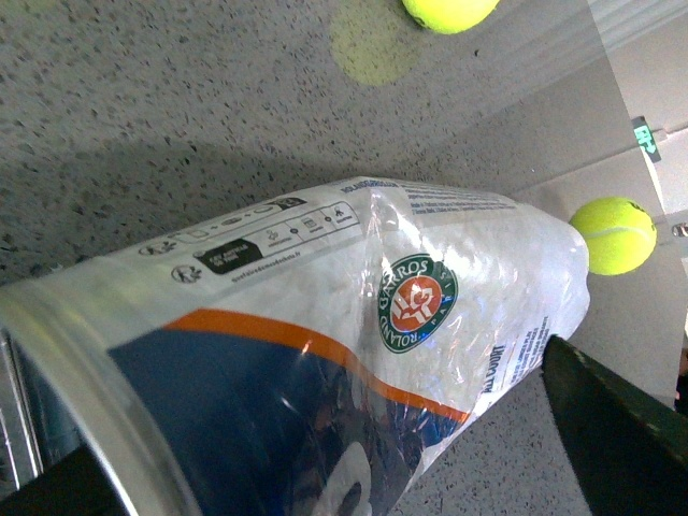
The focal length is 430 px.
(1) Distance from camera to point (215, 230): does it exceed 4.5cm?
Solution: yes
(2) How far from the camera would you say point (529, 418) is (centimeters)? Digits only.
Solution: 26.0
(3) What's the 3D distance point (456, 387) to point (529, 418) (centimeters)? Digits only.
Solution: 15.5
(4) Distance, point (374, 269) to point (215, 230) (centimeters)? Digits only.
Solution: 4.0
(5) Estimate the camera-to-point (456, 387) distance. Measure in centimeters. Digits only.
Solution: 13.7
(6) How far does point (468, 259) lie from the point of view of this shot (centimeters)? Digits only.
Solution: 13.3
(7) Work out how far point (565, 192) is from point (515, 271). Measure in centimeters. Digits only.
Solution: 33.5
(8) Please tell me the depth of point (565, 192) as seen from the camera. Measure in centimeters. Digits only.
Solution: 43.4
